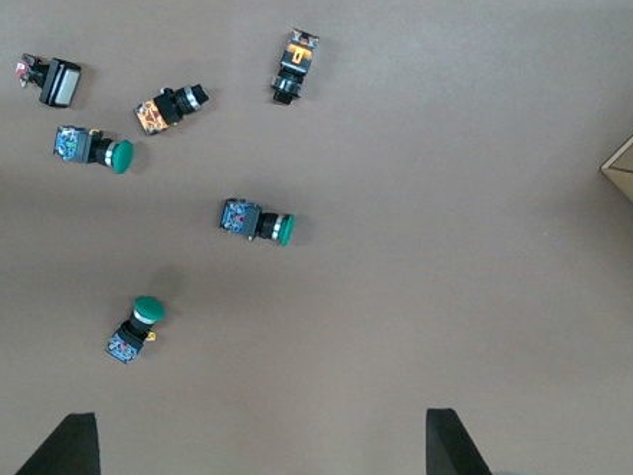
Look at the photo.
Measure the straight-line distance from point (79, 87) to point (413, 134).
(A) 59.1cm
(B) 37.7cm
(B) 37.7cm

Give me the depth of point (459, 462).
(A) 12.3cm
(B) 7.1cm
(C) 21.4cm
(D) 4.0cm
(A) 12.3cm

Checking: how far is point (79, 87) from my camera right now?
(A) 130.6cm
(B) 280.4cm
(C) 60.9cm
(C) 60.9cm

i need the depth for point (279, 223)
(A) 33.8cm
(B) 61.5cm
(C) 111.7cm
(B) 61.5cm

